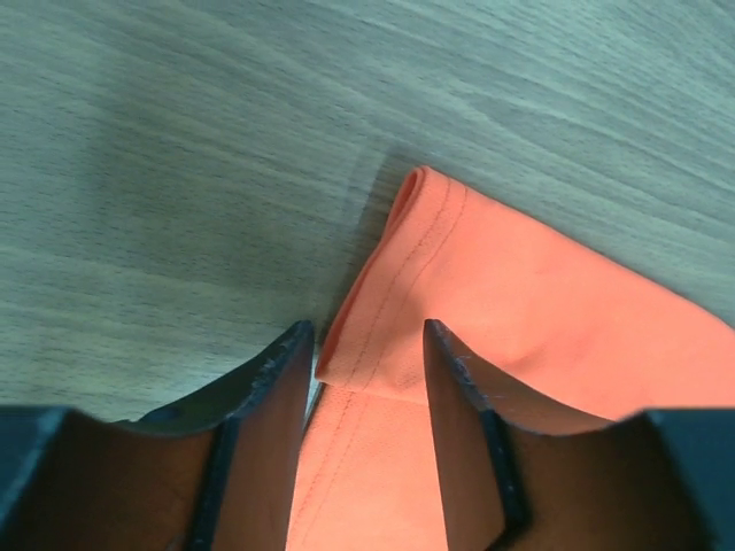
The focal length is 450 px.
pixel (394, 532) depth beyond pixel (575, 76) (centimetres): 3.0
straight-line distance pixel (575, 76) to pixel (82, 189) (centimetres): 16.2
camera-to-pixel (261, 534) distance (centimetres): 8.3
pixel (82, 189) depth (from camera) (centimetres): 12.3
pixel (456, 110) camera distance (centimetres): 14.7
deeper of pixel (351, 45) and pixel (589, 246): pixel (589, 246)
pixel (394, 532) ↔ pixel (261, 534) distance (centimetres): 12.3
